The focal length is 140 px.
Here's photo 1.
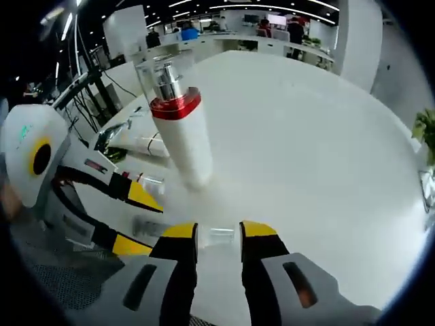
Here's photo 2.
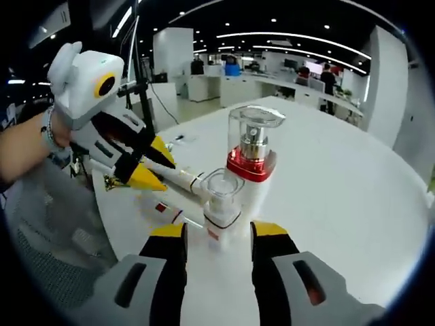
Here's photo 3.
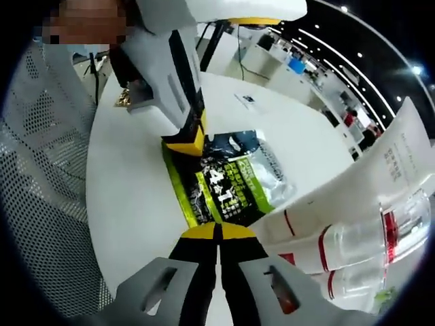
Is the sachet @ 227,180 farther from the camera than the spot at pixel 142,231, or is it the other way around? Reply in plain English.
It's the sachet @ 227,180.
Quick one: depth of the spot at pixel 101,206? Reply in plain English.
8.8 cm from the camera.
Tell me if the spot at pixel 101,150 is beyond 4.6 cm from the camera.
Yes
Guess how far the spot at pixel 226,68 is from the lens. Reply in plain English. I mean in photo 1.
Roughly 51.7 cm.
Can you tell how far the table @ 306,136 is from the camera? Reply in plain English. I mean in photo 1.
Somewhere near 24.6 cm.
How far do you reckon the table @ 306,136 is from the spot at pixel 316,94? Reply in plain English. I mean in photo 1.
Just about 25.5 cm.
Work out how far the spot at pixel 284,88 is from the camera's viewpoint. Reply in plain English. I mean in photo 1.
Around 37.6 cm.
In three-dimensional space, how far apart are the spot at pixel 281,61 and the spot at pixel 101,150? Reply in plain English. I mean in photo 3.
It comes to 313.7 cm.
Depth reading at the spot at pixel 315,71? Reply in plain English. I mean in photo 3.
323.7 cm from the camera.
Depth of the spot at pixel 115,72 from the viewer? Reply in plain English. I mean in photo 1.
Depth: 125.9 cm.
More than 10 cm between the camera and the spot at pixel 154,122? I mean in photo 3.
No
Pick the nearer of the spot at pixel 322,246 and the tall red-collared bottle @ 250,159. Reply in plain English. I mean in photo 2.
The tall red-collared bottle @ 250,159 sits closer.
